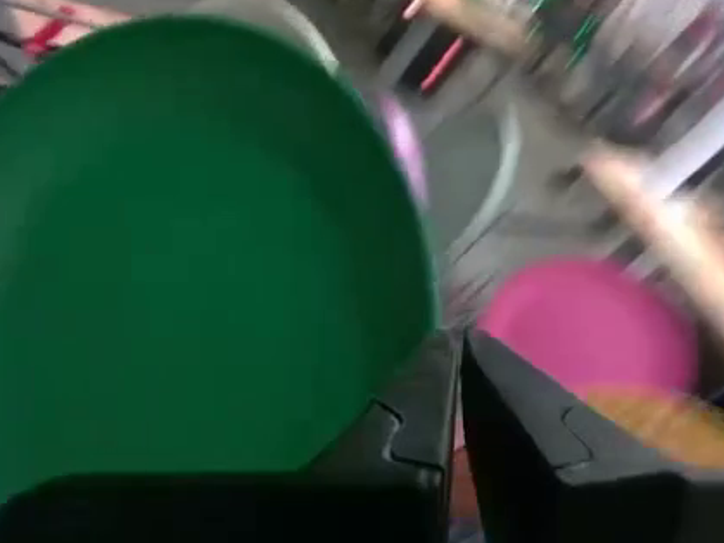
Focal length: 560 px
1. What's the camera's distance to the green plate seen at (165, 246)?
23.5 cm.
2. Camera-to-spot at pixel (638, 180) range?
190.3 cm.
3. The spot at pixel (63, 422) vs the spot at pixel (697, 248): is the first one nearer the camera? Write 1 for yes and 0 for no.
1
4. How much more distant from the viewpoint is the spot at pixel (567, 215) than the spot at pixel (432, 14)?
126.1 cm.
